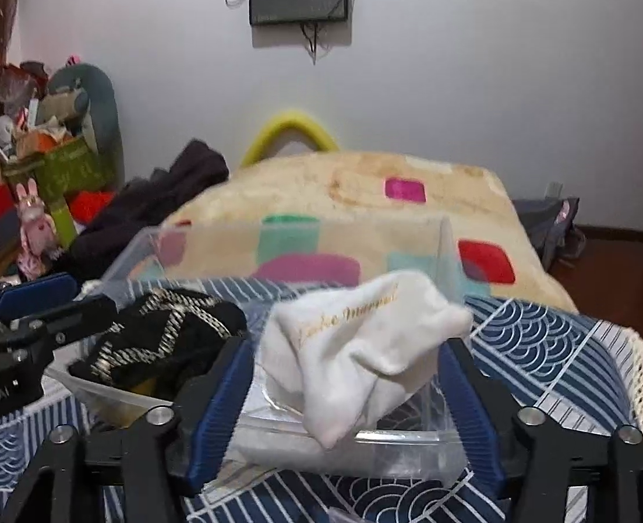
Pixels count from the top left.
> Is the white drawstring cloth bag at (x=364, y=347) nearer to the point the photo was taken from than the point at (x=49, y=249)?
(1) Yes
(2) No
1
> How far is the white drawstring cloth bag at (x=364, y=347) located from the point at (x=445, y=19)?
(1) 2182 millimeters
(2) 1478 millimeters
2
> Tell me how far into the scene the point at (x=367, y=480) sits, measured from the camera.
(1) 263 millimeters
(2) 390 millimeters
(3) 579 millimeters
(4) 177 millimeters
4
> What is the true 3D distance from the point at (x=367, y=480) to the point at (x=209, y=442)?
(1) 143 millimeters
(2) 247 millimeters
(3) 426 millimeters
1
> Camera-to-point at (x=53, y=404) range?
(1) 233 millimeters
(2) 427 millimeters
1
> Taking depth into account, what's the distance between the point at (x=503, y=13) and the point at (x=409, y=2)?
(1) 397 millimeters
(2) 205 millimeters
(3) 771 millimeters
1
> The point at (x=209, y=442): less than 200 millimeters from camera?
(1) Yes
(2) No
1
